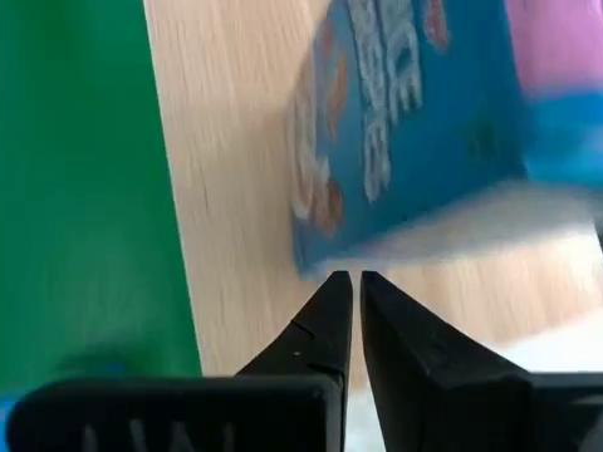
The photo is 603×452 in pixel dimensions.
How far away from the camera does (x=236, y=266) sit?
157mm

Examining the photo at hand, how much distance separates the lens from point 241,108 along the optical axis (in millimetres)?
170

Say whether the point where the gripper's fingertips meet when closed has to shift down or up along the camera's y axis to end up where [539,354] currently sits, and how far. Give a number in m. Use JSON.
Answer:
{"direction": "down", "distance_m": 0.038}

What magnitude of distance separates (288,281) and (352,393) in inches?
1.93

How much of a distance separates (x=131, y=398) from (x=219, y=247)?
4.84 inches

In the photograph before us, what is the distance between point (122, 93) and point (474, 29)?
1.005ft

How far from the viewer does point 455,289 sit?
0.569 feet

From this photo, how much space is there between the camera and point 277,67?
0.177 m

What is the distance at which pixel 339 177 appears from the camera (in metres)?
0.106

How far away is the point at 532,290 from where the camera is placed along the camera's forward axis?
0.590 ft

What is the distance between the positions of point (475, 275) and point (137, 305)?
21.7cm

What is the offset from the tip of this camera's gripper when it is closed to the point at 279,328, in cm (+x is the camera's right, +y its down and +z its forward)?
(-2.4, 2.0, 4.7)

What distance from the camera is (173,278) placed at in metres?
0.290

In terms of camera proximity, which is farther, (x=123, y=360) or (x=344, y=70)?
(x=123, y=360)

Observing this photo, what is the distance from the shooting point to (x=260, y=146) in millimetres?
168

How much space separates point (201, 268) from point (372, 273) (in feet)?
0.247

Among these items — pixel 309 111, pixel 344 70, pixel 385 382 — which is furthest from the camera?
pixel 309 111

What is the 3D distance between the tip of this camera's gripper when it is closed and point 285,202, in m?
0.067

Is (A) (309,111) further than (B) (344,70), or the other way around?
(A) (309,111)

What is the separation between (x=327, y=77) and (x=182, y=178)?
74 millimetres

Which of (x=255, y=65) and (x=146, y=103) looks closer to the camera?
(x=255, y=65)

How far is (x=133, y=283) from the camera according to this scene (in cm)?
28.4

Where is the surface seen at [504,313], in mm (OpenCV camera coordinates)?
(89, 38, 175)

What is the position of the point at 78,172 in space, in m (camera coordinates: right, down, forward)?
(-0.154, -0.037, 0.290)

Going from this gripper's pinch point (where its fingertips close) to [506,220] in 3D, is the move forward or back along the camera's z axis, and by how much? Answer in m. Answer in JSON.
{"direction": "back", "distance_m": 0.039}

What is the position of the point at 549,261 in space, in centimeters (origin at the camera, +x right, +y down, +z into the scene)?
(11.6, 1.7, 18.4)

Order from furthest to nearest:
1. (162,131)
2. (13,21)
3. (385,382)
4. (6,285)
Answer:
(13,21) → (6,285) → (162,131) → (385,382)
